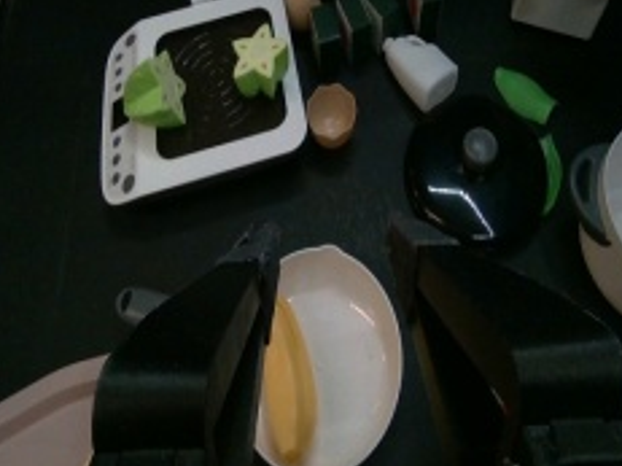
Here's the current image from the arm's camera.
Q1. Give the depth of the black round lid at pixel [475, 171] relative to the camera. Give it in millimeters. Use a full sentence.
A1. The estimated depth of the black round lid at pixel [475, 171] from the camera is 321 millimeters.

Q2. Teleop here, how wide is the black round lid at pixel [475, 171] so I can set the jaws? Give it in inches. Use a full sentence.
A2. Measured across, the black round lid at pixel [475, 171] comes to 4.2 inches.

